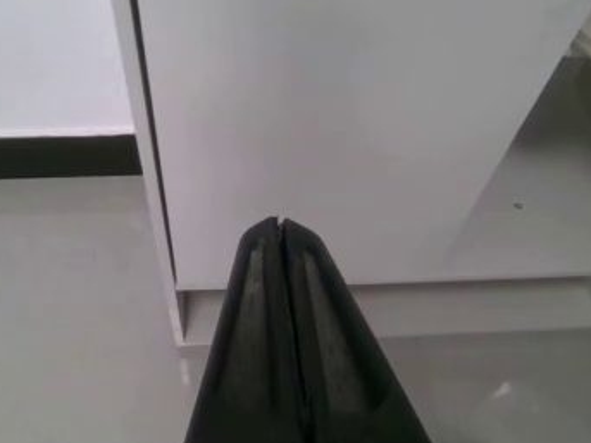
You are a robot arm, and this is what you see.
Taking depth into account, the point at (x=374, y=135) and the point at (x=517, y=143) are 0.31 m apart.
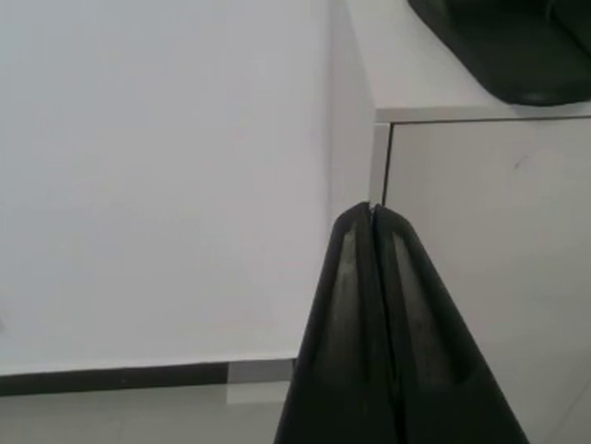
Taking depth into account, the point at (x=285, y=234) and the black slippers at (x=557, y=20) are 0.45 m apart.
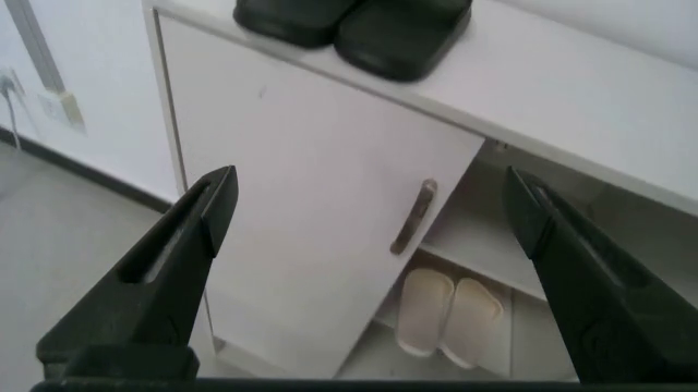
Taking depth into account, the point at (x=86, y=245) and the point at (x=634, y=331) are 1.15 m apart.
